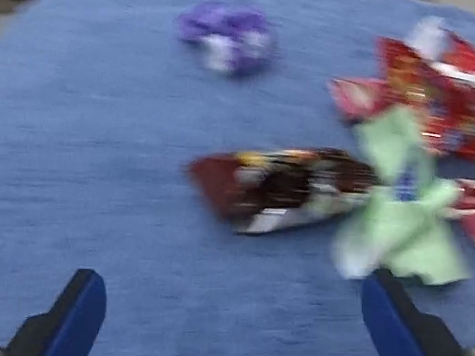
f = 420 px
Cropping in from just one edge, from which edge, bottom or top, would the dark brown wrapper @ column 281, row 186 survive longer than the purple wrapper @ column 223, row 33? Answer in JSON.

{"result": "top"}

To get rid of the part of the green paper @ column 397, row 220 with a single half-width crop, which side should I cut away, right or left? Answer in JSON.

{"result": "right"}

